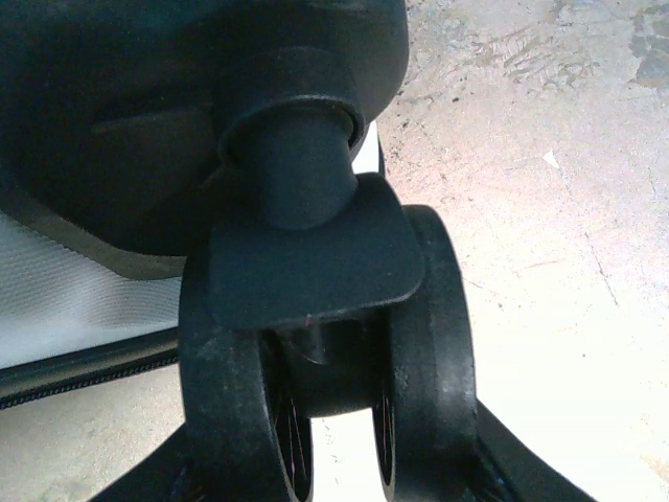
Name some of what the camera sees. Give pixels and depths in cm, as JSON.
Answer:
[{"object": "twin black wheel", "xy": [434, 346], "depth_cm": 6.2}]

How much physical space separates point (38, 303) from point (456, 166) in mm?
249

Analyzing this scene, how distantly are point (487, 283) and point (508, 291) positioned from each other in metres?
0.015

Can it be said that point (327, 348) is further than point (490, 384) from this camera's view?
No

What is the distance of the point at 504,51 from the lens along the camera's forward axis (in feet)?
1.013

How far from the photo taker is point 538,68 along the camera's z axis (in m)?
0.308

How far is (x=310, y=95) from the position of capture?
0.209ft

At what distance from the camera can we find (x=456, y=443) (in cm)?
6.3

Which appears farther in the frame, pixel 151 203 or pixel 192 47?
pixel 151 203

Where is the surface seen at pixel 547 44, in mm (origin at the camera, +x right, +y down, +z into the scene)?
(163, -161, 313)

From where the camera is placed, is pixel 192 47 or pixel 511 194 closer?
pixel 192 47

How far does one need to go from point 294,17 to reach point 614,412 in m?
0.294

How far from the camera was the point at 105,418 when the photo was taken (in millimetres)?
228

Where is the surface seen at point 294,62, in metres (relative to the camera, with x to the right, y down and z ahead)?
(-0.007, -0.030, 0.065)

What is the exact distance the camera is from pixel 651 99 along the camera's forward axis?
309 mm

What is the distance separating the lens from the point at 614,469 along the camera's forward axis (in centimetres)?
24.3

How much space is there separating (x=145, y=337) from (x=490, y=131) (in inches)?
10.19

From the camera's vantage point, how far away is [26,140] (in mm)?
73
